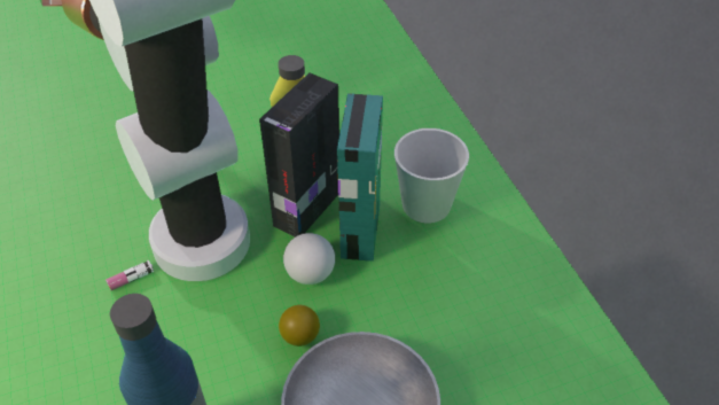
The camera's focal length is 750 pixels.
The distance between the lens and point column 139, row 48 is 59.9 cm.
The camera depth at the box at column 302, row 153 is 80.2 cm.
In camera coordinates, the battery at column 130, row 275 has a depth of 83.6 cm.
Out of point column 435, row 203 and point column 219, row 8, closest to the camera is point column 219, row 8.
The range from the camera to the ball at column 309, row 258 is 80.3 cm.
